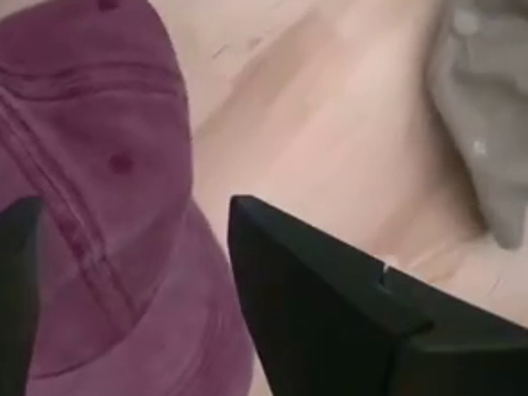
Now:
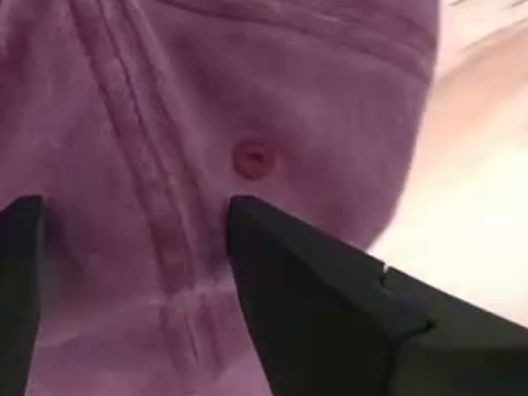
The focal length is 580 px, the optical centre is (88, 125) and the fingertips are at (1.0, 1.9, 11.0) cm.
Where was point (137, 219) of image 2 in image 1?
[48, 220]
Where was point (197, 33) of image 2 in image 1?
[64, 109]
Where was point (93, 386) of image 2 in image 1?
[57, 345]
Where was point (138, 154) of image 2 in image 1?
[41, 184]
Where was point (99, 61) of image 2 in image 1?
[5, 140]
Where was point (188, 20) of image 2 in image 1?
[56, 104]
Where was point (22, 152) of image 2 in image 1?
out of view
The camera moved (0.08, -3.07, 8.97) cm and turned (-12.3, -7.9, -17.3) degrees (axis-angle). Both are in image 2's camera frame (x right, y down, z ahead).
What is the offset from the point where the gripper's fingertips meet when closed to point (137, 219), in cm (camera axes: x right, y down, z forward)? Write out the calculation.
Match in image 1: (48, 220)
Lens distortion: small
Without the rotation = (48, 220) rotated by (12.3, 7.9, 17.3) degrees = (120, 92)
Shift in y = 92 - 219 = -127 px
Pixels from centre = 92 - 125 = -33 px
Depth = (focal length · move down - pixels from centre · move ahead) / shift = (580 · (-3.07) - (-33) · 8.97) / (-127) = (-1780.6 - (-296.01)) / (-127) = -1484.59 / (-127) = 11.7 cm
Right of the camera = (x - centre x) · depth / focal length = (137 - 88) · 11.7 / 580 = 1.0 cm
Down from the camera = (y - centre y) · depth / focal length = (219 - 125) · 11.7 / 580 = 1.9 cm
From the fingertips = (right, down, depth) - fingertips = (1.0, 1.9, 11.7) - (1.0, 1.9, 11.0) = (0.0, 0.0, 0.7) cm
Between the fingers? maybe
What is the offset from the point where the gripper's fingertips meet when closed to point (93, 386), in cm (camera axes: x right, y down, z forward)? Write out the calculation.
Match in image 1: (57, 345)
Lens distortion: small
Without the rotation = (57, 345) rotated by (12.3, 7.9, 17.3) degrees = (93, 206)
Shift in y = 206 - 386 = -180 px
Pixels from centre = 206 - 125 = 81 px
Depth = (focal length · move down - pixels from centre · move ahead) / shift = (580 · (-3.07) - 81 · 8.97) / (-180) = (-1780.6 - 726.57) / (-180) = -2507.17 / (-180) = 13.9 cm
Right of the camera = (x - centre x) · depth / focal length = (93 - 88) · 13.9 / 580 = 0.1 cm
Down from the camera = (y - centre y) · depth / focal length = (386 - 125) · 13.9 / 580 = 6.3 cm
From the fingertips = (right, down, depth) - fingertips = (0.1, 6.3, 13.9) - (1.0, 1.9, 11.0) = (-0.9, 4.4, 2.9) cm
Between the fingers? no
